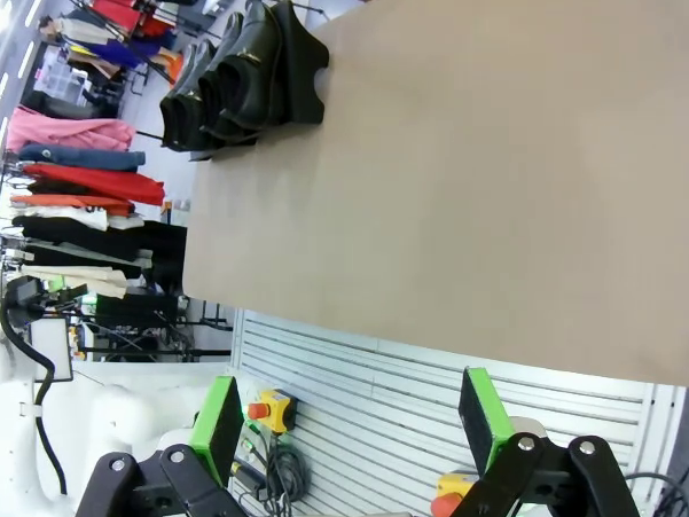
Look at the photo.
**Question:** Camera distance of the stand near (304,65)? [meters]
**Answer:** 0.696 m from the camera.

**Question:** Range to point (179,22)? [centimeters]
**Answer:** The camera is 342.8 cm from point (179,22).

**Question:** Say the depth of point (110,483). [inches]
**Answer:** Somewhere near 4.3 in.

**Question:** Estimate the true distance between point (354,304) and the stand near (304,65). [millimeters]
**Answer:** ~430 mm

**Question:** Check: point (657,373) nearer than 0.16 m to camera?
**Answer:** nope

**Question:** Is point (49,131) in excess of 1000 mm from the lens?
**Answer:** yep

